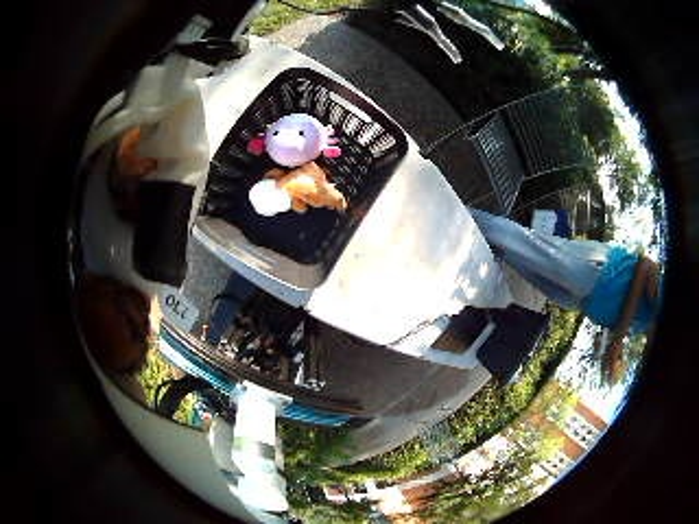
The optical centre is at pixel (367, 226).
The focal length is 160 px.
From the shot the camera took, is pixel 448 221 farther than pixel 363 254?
Yes

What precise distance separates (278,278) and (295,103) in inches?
15.70

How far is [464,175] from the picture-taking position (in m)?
1.141

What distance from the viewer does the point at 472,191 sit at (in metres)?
1.191

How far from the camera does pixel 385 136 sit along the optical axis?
1.006ft

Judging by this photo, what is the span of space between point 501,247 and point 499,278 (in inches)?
6.72

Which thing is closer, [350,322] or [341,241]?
[341,241]

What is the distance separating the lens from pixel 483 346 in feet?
2.557

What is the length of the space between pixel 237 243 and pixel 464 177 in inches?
57.45

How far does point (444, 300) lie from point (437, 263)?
174 millimetres

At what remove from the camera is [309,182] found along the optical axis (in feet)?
0.971

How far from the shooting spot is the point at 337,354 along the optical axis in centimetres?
108.9

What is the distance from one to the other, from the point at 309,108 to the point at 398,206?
0.359m

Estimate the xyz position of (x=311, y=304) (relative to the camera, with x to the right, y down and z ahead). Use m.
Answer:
(-0.156, 0.188, 0.449)

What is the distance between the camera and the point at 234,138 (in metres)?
0.212

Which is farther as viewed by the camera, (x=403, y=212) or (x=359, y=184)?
(x=403, y=212)

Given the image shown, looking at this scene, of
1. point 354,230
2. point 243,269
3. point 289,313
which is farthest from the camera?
point 289,313

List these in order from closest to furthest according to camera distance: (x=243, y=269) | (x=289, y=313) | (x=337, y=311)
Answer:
(x=243, y=269) < (x=337, y=311) < (x=289, y=313)

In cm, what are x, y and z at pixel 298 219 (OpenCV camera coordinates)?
(-16.3, -5.1, 38.4)

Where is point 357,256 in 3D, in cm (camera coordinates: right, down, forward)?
(-2.1, 4.5, 45.3)

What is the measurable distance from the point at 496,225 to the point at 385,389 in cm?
182.5

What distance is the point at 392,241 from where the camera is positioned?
47.2 centimetres

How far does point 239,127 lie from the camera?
0.204 meters
